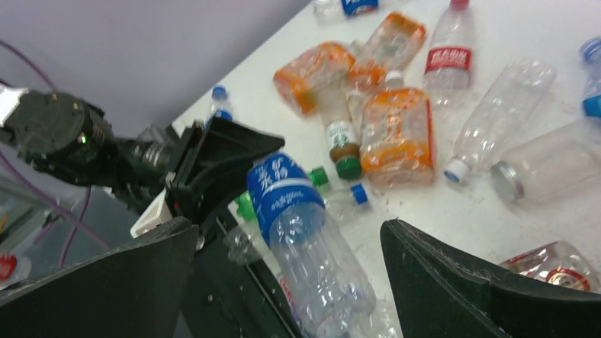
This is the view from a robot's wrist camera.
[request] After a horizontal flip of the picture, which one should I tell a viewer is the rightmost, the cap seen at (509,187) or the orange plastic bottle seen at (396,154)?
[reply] the orange plastic bottle
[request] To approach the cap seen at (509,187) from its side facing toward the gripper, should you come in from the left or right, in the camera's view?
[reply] left
